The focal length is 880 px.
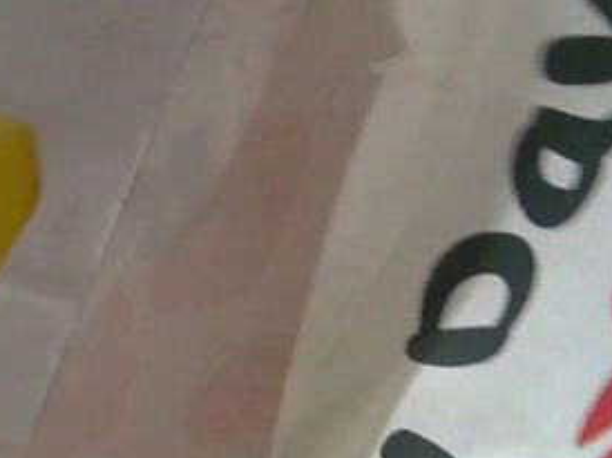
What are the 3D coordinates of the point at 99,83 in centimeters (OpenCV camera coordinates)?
(-4.4, -3.1, 18.6)

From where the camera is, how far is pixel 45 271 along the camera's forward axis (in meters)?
0.19

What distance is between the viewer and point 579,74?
0.355 feet

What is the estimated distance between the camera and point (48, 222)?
192 millimetres

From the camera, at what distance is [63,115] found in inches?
7.30

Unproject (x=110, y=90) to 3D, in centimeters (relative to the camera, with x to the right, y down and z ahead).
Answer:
(-4.2, -3.0, 18.7)

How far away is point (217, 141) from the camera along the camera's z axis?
19.8 centimetres

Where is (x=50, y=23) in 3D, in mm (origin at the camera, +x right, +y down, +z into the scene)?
(-52, -42, 176)

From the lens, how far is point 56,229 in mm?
192

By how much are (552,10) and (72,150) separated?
0.380 feet

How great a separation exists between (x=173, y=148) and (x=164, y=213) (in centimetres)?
1.5

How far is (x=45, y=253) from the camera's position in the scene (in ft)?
0.63

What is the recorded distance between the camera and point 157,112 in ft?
0.63

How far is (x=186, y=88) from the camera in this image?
0.633 feet
